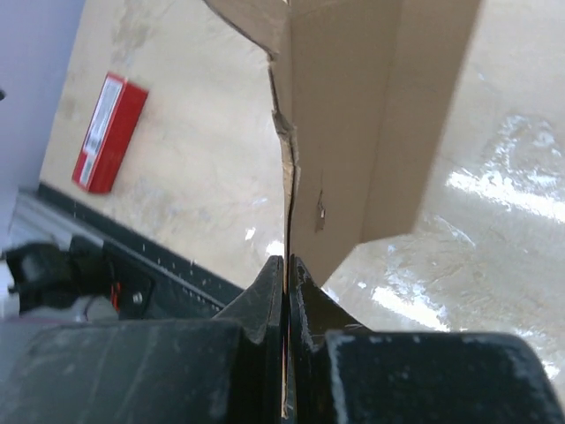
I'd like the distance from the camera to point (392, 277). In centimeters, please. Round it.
Approximately 39 centimeters
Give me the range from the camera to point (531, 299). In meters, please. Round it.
Approximately 0.33 meters
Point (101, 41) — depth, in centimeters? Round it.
Approximately 60 centimeters
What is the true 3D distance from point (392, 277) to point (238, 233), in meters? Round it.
Approximately 0.21 meters
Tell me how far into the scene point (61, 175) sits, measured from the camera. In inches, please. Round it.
Approximately 25 inches
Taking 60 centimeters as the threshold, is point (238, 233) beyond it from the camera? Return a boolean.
False
